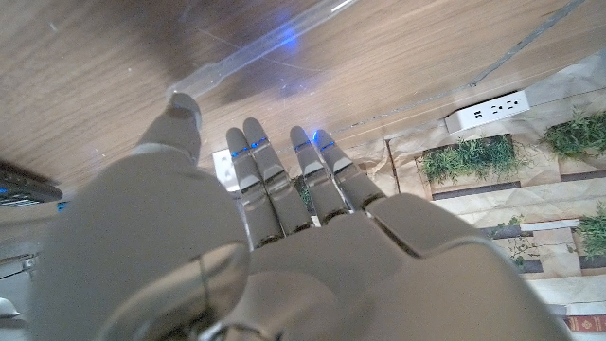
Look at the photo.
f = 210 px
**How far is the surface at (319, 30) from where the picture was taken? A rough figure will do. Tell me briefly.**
Maybe 127 millimeters.

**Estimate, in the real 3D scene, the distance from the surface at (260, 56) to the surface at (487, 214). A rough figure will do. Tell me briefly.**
Around 670 millimeters, point to point.

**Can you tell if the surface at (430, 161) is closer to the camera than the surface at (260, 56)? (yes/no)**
No.

